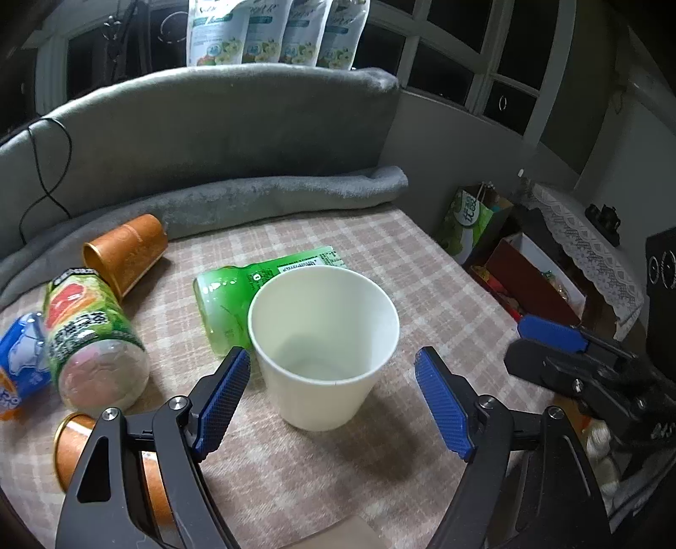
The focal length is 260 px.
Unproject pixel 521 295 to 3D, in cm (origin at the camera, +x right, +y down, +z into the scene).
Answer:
(49.0, 3.8, 54.7)

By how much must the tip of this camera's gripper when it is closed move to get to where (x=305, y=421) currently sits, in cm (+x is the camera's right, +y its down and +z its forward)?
(-1.7, 5.1, 1.1)

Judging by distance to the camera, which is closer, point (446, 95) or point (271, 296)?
point (271, 296)

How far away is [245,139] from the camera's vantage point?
27.8cm

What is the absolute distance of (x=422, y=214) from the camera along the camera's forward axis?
1.936 ft

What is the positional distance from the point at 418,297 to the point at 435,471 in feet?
0.593

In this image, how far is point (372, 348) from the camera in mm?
142

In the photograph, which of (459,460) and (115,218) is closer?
(459,460)

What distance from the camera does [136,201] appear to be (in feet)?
0.772

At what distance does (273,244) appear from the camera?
29.5cm

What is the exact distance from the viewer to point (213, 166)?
0.921 ft

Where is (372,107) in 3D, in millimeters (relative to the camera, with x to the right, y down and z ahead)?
(58, -260, 324)

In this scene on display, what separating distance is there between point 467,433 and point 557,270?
0.800 metres

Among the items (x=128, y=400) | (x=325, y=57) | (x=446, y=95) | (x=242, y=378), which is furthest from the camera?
(x=446, y=95)

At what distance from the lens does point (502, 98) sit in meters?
1.206

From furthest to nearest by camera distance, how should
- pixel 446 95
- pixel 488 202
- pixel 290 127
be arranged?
pixel 446 95
pixel 488 202
pixel 290 127

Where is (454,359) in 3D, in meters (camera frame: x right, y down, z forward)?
(0.117, 0.076, 0.224)

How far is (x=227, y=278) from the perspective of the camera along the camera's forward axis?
0.167 metres

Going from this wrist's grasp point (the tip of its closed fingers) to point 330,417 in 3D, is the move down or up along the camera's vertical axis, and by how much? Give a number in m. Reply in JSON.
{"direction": "down", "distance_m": 0.042}

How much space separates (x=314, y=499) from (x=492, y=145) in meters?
0.767

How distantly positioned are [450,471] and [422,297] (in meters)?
0.183

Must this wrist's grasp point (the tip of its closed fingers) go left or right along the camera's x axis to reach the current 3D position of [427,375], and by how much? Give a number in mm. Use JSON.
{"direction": "right", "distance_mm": 39}

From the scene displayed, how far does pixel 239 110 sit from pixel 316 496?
38.1 centimetres

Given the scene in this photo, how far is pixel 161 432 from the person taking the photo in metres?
0.053

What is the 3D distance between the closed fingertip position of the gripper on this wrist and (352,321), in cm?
2.8

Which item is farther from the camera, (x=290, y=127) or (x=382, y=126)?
(x=382, y=126)

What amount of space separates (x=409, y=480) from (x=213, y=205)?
33.3 cm
